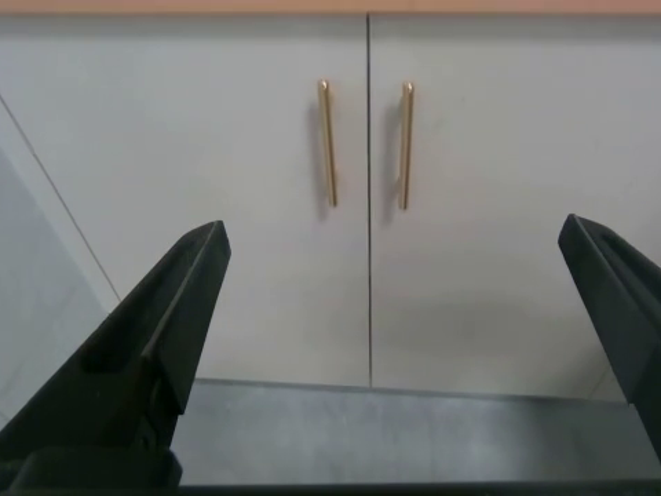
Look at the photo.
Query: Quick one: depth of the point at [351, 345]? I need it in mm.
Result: 814 millimeters.
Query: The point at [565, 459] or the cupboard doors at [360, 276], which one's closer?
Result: The cupboard doors at [360, 276] is the nearer one.
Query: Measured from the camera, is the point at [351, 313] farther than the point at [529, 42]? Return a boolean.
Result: true
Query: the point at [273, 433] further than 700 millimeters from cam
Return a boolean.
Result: true
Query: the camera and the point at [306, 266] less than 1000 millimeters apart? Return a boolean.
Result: true
